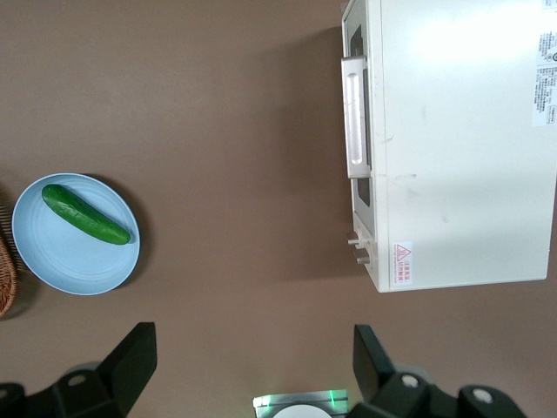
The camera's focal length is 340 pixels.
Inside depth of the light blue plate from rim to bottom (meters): 0.017 m
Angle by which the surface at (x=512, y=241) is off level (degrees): 1 degree
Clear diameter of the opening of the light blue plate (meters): 0.202 m
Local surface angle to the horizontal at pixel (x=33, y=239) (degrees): 18 degrees
